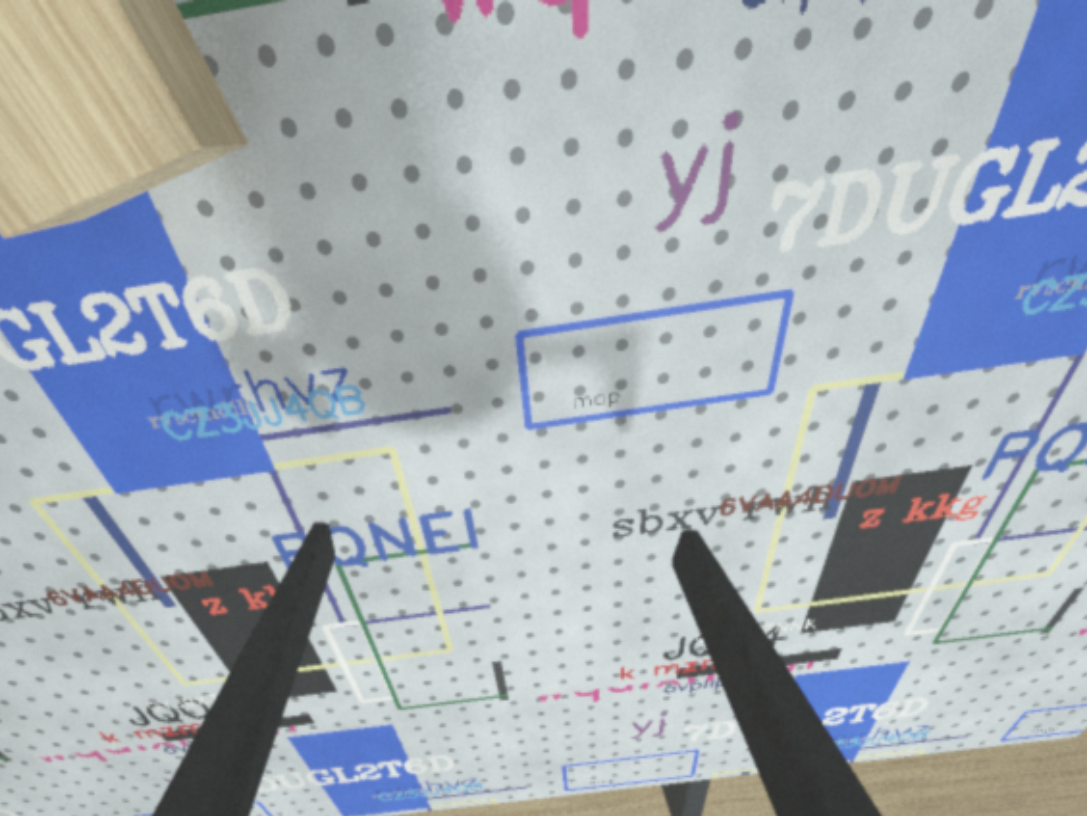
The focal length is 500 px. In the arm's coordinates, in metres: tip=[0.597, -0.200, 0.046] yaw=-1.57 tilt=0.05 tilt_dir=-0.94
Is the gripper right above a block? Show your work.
Block: pixel (51, 99)
Going straight down, the gripper lands at: (494, 451)
Offset right in the image ≈ -0.100 m
Offset up in the image ≈ 0.108 m
Image right, in the arm's axes = (cos(yaw), sin(yaw)) = (cos(-1.57), sin(-1.57)) = (0.001, -1.000)
Image up, in the arm's axes = (-sin(yaw), cos(yaw)) = (1.000, 0.001)
Move = offset right · image right + offset up · image up = -0.100 · (0.001, -1.000) + 0.108 · (1.000, 0.001) = (0.108, 0.100) m
New position = tip + move = (0.597, -0.200) + (0.108, 0.100) = (0.705, -0.100) m
Length of the move = √(0.108² + 0.100²) = 0.147 m
Lined up (within 0.02 m)? 0.147 ≥ 0.02, so no
